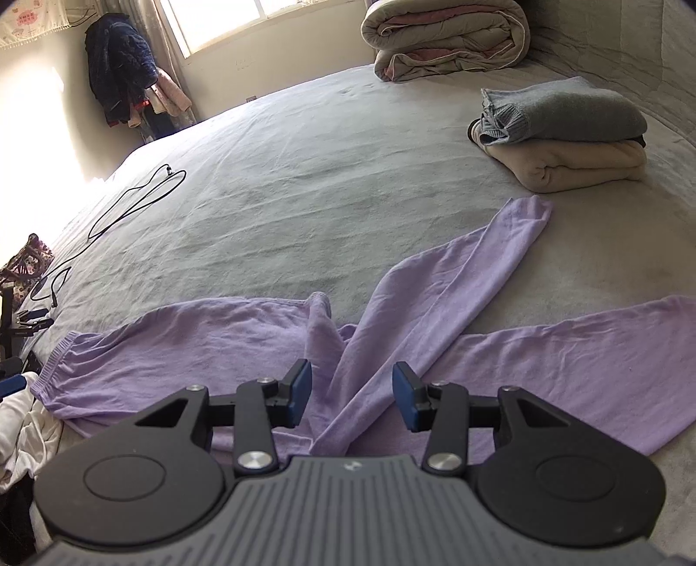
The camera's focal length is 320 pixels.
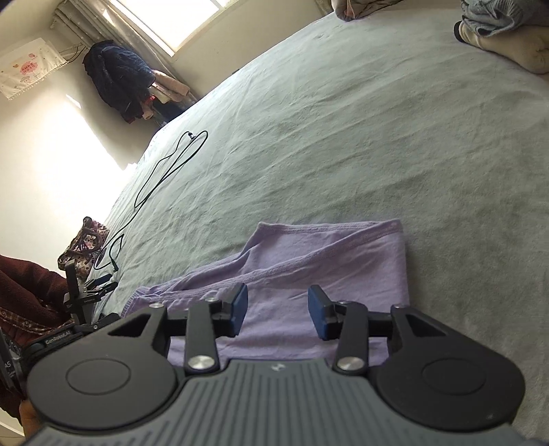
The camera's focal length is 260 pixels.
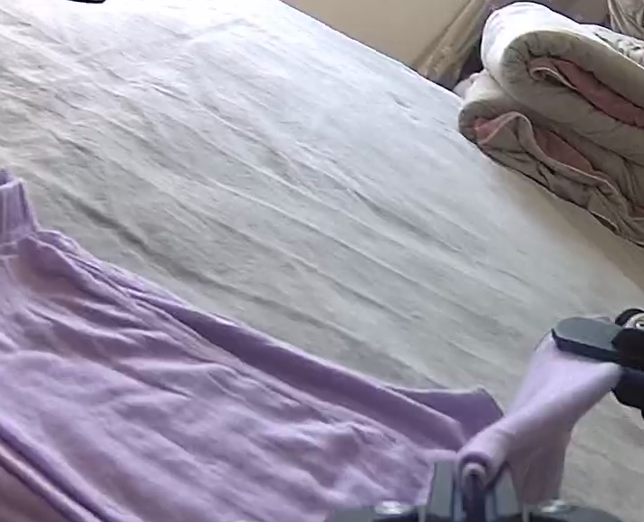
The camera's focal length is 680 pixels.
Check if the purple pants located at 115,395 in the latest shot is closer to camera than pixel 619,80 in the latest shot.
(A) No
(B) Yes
B
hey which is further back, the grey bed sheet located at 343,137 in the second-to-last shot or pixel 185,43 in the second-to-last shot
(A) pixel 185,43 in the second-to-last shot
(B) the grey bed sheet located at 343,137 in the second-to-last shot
A
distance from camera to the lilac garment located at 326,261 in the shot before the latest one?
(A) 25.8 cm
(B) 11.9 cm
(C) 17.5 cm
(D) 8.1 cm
C
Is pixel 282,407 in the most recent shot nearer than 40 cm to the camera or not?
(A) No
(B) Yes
B
